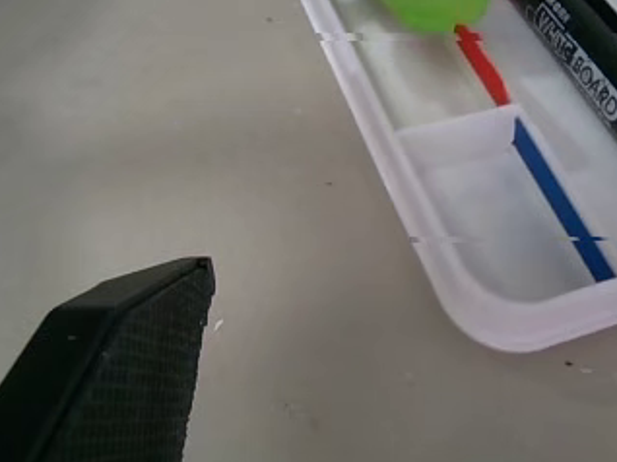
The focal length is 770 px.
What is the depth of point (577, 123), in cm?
23.9
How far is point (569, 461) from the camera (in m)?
0.179
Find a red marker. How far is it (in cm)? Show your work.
Position in the image: (598, 78)
Opposite edges: (568, 73), (615, 35)
Apparent size = √((615 - 568)² + (73 - 35)²) = 60 px
Physical size ≈ 1.8 cm
Distance = focal length × physical size / apparent size = 770 × 1.8 / 60 = 23.1 cm
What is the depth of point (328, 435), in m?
0.186
